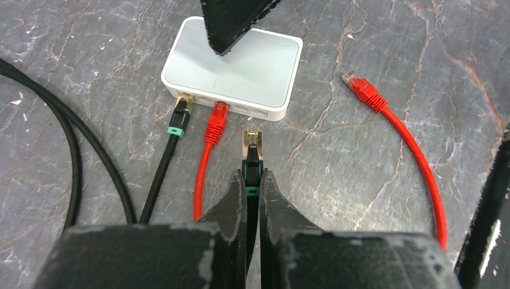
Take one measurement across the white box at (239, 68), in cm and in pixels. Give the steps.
Physical size ≈ 10.2 cm
Edges: (170, 52), (293, 81)
Apparent size = √((293 - 170)² + (81 - 52)²) = 126 px
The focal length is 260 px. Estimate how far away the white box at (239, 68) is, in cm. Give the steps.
Distance from the camera = focal length × physical size / apparent size = 260 × 10.2 / 126 = 21.0 cm
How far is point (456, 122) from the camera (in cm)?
21.8
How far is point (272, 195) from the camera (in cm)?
10.4
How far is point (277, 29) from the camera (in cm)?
24.4
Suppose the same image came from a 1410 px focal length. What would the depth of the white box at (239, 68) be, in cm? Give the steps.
Distance from the camera = focal length × physical size / apparent size = 1410 × 10.2 / 126 = 114.1 cm
